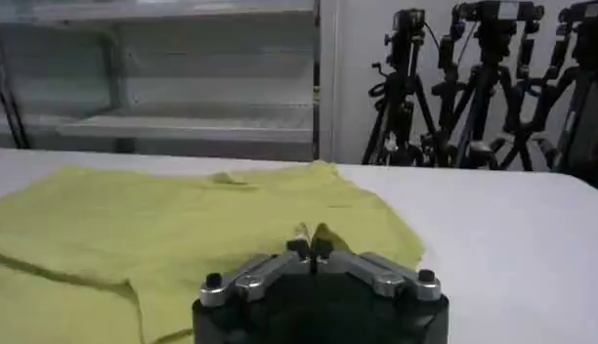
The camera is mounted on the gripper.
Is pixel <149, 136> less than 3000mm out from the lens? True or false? True
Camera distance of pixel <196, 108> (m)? 1.302m
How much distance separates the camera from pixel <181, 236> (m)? 0.330m
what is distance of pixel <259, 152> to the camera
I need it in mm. 1397mm
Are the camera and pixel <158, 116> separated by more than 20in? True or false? True
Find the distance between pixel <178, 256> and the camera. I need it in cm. 29.6cm
